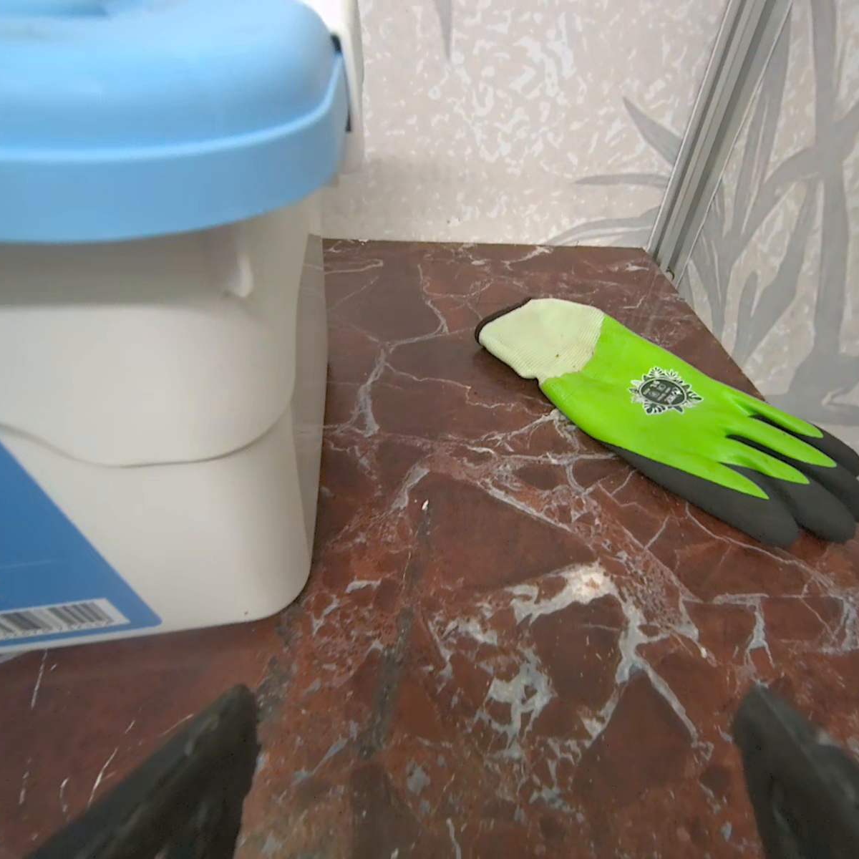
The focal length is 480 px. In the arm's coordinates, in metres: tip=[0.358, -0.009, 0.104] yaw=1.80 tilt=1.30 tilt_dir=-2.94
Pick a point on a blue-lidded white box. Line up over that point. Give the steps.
Blue-lidded white box: at (67, 356)
Going straight down, the gripper lands at: (457, 829)
Error right in the image: about -0.088 m
Error up in the image: about 0.047 m
Image right, in the arm's axes = (cos(yaw), sin(yaw)) = (cos(1.80), sin(1.80)) = (-0.227, 0.974)
Image up, in the arm's axes = (-sin(yaw), cos(yaw)) = (-0.974, -0.227)
Move = error right * image right + error up * image up = -0.088 * (-0.227, 0.974) + 0.047 * (-0.974, -0.227) = (-0.026, -0.096) m
New position = tip + move = (0.358, -0.009) + (-0.026, -0.096) = (0.332, -0.105) m
Distance to move = sqrt((-0.026)^2 + (-0.096)^2) = 0.099 m
Lined up already (within 0.02 m)? 0.099 >= 0.02, so no
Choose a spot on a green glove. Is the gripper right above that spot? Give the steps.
Green glove: at (692, 416)
Going straight down, the gripper lands at: (457, 829)
Error right in the image: about 0.131 m
Error up in the image: about 0.183 m
Image right, in the arm's axes = (cos(yaw), sin(yaw)) = (cos(1.80), sin(1.80)) = (-0.227, 0.974)
Image up, in the arm's axes = (-sin(yaw), cos(yaw)) = (-0.974, -0.227)
Move = error right * image right + error up * image up = 0.131 * (-0.227, 0.974) + 0.183 * (-0.974, -0.227) = (-0.208, 0.086) m
New position = tip + move = (0.358, -0.009) + (-0.208, 0.086) = (0.150, 0.077) m
Distance to move = sqrt((-0.208)^2 + 0.086^2) = 0.225 m
Lined up (within 0.02 m)? 0.225 >= 0.02, so no
